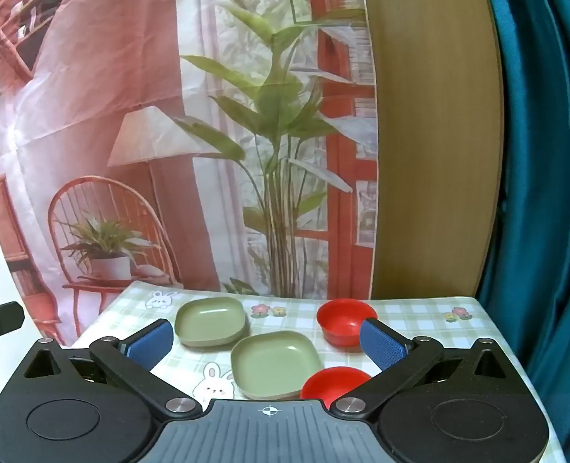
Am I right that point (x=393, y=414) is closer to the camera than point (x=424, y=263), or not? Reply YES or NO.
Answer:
YES
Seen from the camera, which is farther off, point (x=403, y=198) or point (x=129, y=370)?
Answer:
point (x=403, y=198)
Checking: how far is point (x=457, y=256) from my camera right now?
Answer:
62.8 cm
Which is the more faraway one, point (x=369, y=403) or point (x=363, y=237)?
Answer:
point (x=363, y=237)
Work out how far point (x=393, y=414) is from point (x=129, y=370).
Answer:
6.7 cm
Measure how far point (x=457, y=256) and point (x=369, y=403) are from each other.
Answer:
70.7 cm
